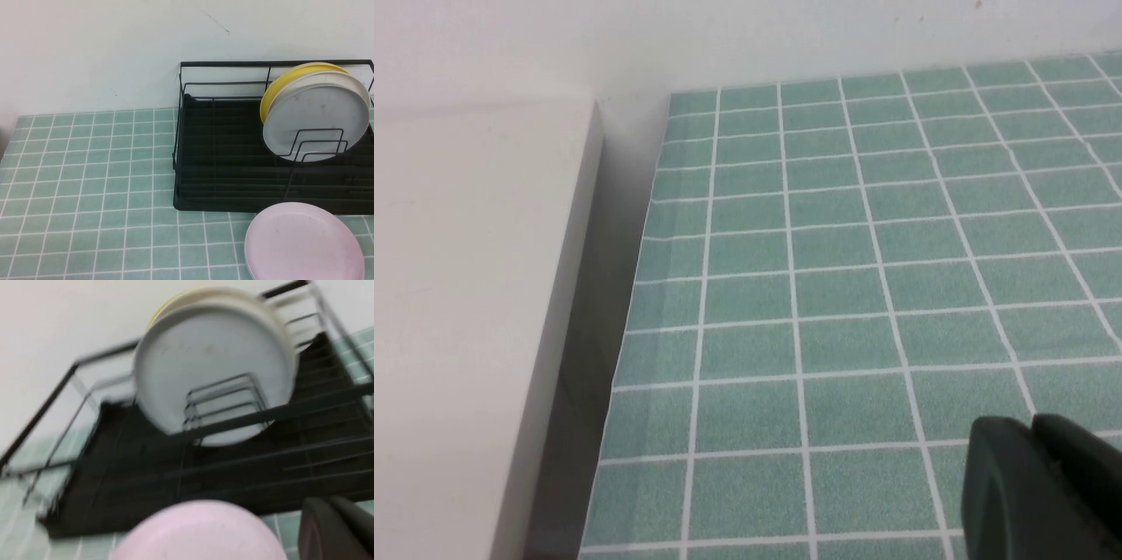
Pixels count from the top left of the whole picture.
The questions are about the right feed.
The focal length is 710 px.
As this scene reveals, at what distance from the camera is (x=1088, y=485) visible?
94 millimetres

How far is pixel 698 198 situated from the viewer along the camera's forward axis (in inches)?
18.35

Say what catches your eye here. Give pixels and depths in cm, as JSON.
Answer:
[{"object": "white ledge", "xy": [468, 315], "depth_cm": 37.3}]

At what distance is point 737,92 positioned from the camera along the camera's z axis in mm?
574

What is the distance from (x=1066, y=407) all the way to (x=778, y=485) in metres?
0.126

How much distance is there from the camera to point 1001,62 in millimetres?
569

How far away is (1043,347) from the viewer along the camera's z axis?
332 mm

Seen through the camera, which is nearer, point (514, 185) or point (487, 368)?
point (487, 368)

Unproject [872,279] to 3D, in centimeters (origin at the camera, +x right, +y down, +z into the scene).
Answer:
(6.6, -0.4, 38.3)

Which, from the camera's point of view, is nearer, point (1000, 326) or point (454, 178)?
point (1000, 326)

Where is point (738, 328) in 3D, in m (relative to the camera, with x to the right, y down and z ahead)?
(-0.007, 0.021, 0.365)

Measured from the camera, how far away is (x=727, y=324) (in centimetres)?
36.9

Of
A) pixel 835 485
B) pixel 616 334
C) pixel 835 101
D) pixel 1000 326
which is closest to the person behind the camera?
pixel 835 485

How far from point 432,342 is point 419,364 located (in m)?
0.015

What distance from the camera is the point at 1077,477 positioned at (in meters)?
0.095

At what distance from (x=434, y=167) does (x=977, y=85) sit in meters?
0.404

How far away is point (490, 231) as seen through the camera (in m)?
0.434

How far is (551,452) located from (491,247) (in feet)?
0.448
